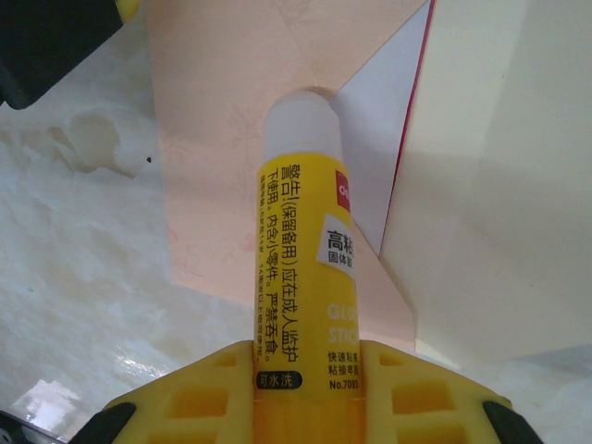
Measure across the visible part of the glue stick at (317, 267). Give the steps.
True size ≈ 2.2 cm
Endpoints: (256, 267), (353, 267)
Apparent size = 353 - 256 = 97 px
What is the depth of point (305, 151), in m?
0.087
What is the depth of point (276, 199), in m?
0.085
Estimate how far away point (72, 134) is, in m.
0.155
